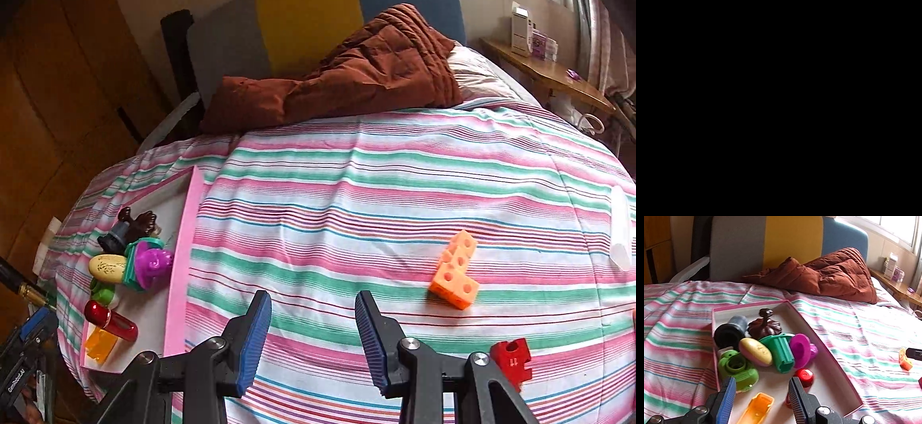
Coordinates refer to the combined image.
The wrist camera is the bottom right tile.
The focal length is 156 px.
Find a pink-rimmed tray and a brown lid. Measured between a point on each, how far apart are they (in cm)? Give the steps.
Pink-rimmed tray: pixel (826, 354), depth: about 25.8 cm
Brown lid: pixel (765, 326), depth: about 28.0 cm
Offset in the image plane: about 12.0 cm
Depth offset = 28.0 - 25.8 = 2.2 cm
Straight-line distance = sqrt(offset in the image plane^2 + depth offset^2) = sqrt(12.0^2 + 2.2^2) = 12.2 cm
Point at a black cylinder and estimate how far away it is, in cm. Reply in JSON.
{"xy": [727, 335], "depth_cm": 25.8}
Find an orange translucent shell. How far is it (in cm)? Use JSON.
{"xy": [755, 418], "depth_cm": 18.6}
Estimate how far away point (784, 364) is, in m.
0.240
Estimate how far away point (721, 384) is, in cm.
20.6
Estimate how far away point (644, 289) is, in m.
0.533
